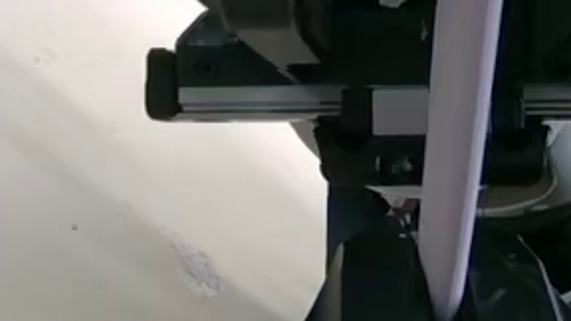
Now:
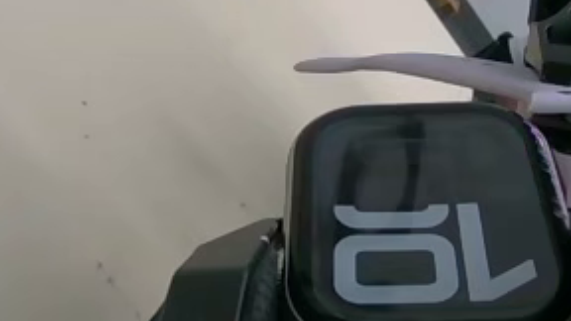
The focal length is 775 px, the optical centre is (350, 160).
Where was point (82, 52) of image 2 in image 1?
out of view
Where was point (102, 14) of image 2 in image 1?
out of view
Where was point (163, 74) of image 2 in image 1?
out of view
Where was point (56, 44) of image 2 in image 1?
out of view
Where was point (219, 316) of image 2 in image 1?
on the gripper
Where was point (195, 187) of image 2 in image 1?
out of view
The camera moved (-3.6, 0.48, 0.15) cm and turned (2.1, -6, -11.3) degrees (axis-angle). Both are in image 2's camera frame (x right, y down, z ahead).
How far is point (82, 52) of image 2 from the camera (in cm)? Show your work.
Match in image 1: out of view, so can't triangulate
Depth ≈ 21.8 cm
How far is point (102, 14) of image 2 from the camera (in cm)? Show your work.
Match in image 1: out of view, so can't triangulate
Depth ≈ 23.6 cm
